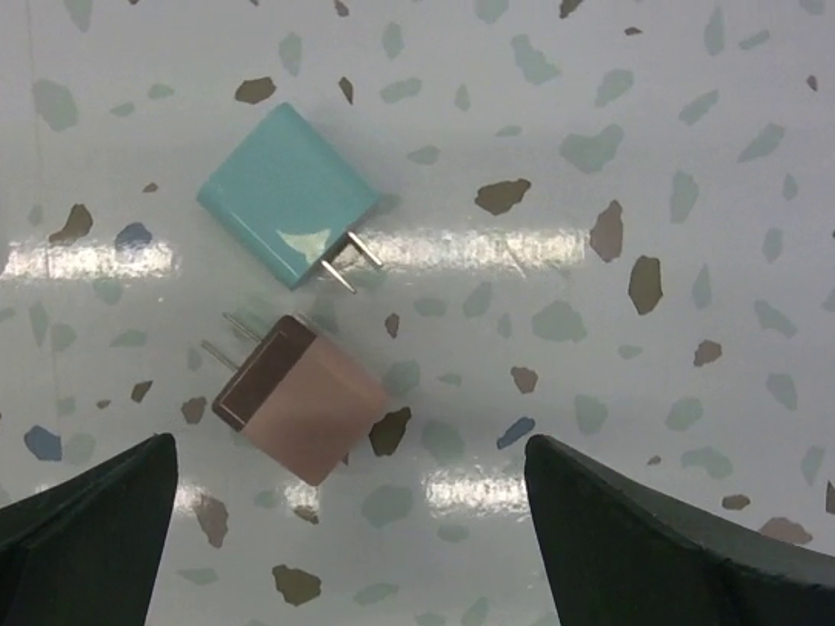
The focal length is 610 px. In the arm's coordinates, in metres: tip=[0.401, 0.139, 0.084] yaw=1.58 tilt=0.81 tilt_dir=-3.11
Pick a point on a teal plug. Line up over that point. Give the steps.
Teal plug: at (286, 193)
Going straight down, the gripper lands at: (353, 424)
Gap right in the image: about -0.020 m
Gap up in the image: about 0.072 m
Image right, in the arm's axes = (cos(yaw), sin(yaw)) = (cos(1.58), sin(1.58)) = (-0.009, 1.000)
Image up, in the arm's axes = (-sin(yaw), cos(yaw)) = (-1.000, -0.009)
Move = gap right * image right + gap up * image up = -0.020 * (-0.009, 1.000) + 0.072 * (-1.000, -0.009) = (-0.072, -0.021) m
New position = tip + move = (0.401, 0.139) + (-0.072, -0.021) = (0.329, 0.118) m
Distance to move = sqrt((-0.072)^2 + (-0.021)^2) = 0.075 m
Lined up to begin with (within 0.02 m)? 0.075 >= 0.02, so no
